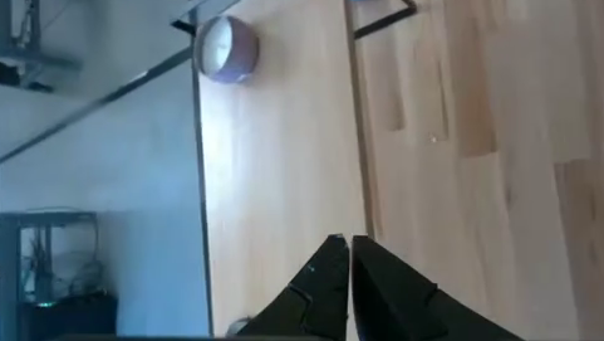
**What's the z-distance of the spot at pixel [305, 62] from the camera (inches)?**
14.1 inches

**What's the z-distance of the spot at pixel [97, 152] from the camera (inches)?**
114.4 inches

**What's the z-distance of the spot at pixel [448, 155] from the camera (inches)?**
16.4 inches

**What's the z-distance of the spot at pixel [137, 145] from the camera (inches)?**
100.5 inches

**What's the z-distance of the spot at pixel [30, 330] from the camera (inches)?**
88.7 inches

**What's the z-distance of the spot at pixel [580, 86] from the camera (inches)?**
13.6 inches

